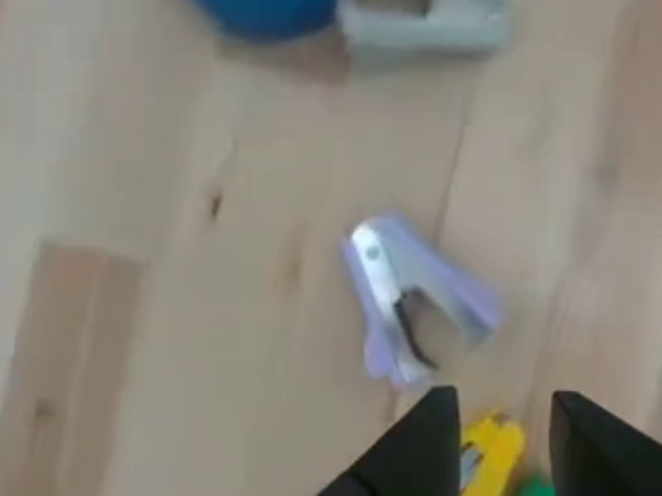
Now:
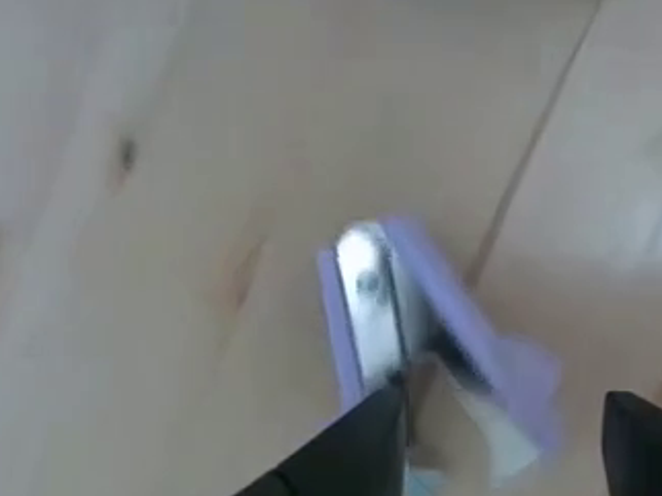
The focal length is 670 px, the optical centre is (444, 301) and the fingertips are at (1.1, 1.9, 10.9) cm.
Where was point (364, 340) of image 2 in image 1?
[376, 287]
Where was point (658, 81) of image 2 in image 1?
[519, 115]
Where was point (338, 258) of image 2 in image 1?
[354, 243]
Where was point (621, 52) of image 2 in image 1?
[494, 101]
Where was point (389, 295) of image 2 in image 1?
[389, 256]
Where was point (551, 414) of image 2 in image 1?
[495, 314]
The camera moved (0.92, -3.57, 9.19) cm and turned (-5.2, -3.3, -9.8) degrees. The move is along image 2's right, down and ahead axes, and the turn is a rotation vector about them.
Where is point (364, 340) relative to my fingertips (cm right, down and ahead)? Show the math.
Same point in image 1: (376, 287)
Lens distortion: small
With the camera's turn undone = (376, 287) rotated by (5.2, 3.3, 9.8) degrees = (423, 218)
Shift in y = 218 - 340 = -122 px
Pixels from centre = 218 - 301 = -83 px
Depth = (focal length * move down - pixels from centre * move ahead) / shift = (670 * (-3.57) - (-83) * 9.19) / (-122) = (-2391.9 - (-762.77)) / (-122) = -1629.13 / (-122) = 13.4 cm
Right of the camera = (x - centre x) * depth / focal length = (364 - 444) * 13.4 / 670 = -1.6 cm
Down from the camera = (y - centre y) * depth / focal length = (340 - 301) * 13.4 / 670 = 0.8 cm
Offset = (right, down, depth) - fingertips = (-1.6, 0.8, 13.4) - (1.1, 1.9, 10.9) = (-2.7, -1.1, 2.5) cm
Between the fingers? no
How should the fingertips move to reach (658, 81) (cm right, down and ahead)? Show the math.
Same point in image 1: (519, 115)
Lens distortion: small
With the camera's turn undone = (519, 115) rotated by (5.2, 3.3, 9.8) degrees = (598, 65)
Shift in x = 598 - 658 = -60 px
Pixels from centre = 598 - 444 = 154 px
Depth = (focal length * move right - pixels from centre * move ahead) / shift = (670 * 0.92 - 154 * 9.19) / (-60) = (616.4 - 1415.26) / (-60) = -798.86 / (-60) = 13.3 cm
Right of the camera = (x - centre x) * depth / focal length = (658 - 444) * 13.3 / 670 = 4.2 cm
Down from the camera = (y - centre y) * depth / focal length = (81 - 301) * 13.3 / 670 = -4.4 cm
Offset = (right, down, depth) - fingertips = (4.2, -4.4, 13.3) - (1.1, 1.9, 10.9) = (3.1, -6.3, 2.4) cm
Between the fingers? no
